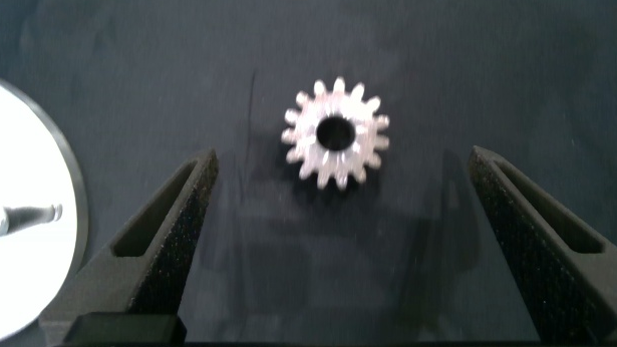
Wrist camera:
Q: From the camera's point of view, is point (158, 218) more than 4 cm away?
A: yes
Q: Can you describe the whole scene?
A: A light-coloured toothed gear lies on a dark, slightly marked surface. Two black gripper fingers reach in from the lower left and lower right. At the left edge, part of a round white object with a grey rod-like piece on it is visible.
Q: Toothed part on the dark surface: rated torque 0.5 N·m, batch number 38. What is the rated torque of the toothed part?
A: 0.5 N·m
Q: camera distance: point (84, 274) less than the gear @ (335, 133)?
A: yes
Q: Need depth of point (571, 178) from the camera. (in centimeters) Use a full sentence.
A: The estimated depth of point (571, 178) from the camera is 14.9 cm.
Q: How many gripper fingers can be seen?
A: There are two gripper fingers.
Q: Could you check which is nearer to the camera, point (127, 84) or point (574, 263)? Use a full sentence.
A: Between point (574, 263) and point (127, 84), the nearer to the camera turns out to be point (574, 263).
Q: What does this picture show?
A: A small pale gear with a dark round hole in its middle lies on a dark surface between two black gripper fingers.
